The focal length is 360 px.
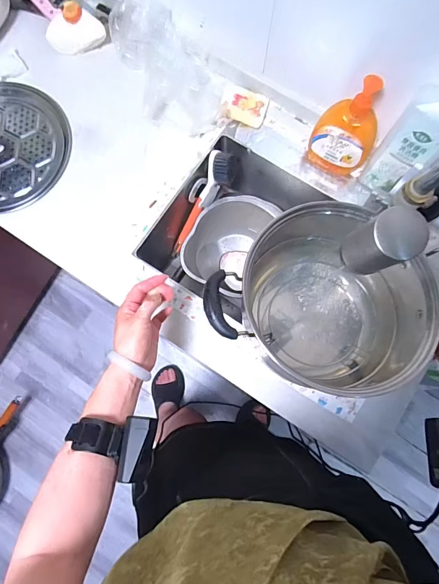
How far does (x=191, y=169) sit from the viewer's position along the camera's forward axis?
2.320ft

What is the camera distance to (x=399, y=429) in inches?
24.16

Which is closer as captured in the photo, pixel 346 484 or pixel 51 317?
pixel 346 484

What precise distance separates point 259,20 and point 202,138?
0.728ft

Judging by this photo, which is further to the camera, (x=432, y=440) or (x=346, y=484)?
(x=346, y=484)

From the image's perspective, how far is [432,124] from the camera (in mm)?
526

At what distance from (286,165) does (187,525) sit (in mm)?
623

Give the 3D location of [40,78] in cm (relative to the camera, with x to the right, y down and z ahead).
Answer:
(-36.8, -43.9, 74.4)

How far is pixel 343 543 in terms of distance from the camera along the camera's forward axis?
326mm

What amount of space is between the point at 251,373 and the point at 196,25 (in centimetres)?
67.3

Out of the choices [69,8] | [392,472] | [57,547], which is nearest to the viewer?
[57,547]

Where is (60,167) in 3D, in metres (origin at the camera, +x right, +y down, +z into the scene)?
(-0.314, -0.246, 0.716)

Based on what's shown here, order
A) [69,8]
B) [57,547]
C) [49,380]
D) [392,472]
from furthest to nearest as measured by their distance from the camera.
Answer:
[49,380] → [69,8] → [392,472] → [57,547]

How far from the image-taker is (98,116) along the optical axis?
0.72 m

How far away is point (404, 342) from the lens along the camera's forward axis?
0.60m

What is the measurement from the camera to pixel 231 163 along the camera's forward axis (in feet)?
2.36

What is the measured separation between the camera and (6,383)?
134.0 cm

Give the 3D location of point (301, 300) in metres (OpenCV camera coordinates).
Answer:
(0.145, 0.016, 0.642)

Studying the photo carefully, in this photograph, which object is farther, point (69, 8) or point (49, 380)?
point (49, 380)

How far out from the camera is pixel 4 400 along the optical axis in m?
1.34

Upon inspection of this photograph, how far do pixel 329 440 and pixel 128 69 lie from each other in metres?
0.80

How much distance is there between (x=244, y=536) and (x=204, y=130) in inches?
26.42

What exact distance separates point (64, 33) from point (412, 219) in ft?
2.49
